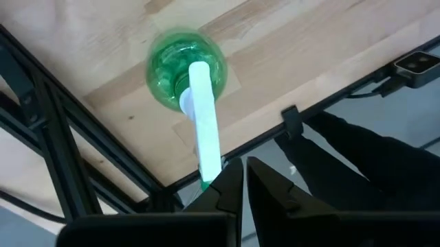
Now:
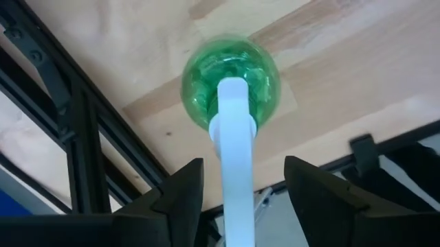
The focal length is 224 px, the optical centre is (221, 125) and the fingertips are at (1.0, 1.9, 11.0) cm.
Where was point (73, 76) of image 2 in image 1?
[31, 67]
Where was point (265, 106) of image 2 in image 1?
[216, 84]
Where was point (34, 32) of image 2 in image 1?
out of view
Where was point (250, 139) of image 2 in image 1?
[214, 106]
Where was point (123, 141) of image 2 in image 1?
[88, 128]
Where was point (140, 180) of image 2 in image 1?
[105, 163]
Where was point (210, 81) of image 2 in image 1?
[171, 67]
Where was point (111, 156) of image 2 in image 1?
[76, 143]
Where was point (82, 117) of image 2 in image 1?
[49, 106]
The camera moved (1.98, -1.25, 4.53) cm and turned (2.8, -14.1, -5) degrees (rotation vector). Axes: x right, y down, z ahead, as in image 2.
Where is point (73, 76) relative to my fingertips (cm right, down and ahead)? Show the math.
Same point in image 1: (31, 67)
Lens distortion: small
Corrected for the turn = (31, 67) rotated by (-2.8, 14.1, 5) degrees = (116, 75)
Shift in x = 116 - 73 = 43 px
Pixels from centre = 116 - 221 = -105 px
Depth = (focal length * move right - pixels from centre * move ahead) / shift = (224 * 1.98 - (-105) * 4.53) / 43 = (443.52 - (-475.65)) / 43 = 919.17 / 43 = 21.4 cm
Right of the camera ≈ -14.4 cm
Down from the camera ≈ -4.8 cm
Offset = (right, down, depth) - fingertips = (-14.4, -4.8, 21.4) - (1.0, 1.9, 11.0) = (-15.4, -6.7, 10.4) cm
Between the fingers? no
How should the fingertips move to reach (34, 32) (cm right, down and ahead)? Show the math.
Same point in image 1: out of view, so can't triangulate
Depth by eye ≈ 19.8 cm
Right of the camera ≈ -16.8 cm
Down from the camera ≈ -8.4 cm
Offset = (right, down, depth) - fingertips = (-16.8, -8.4, 19.8) - (1.0, 1.9, 11.0) = (-17.8, -10.3, 8.8) cm
Between the fingers? no
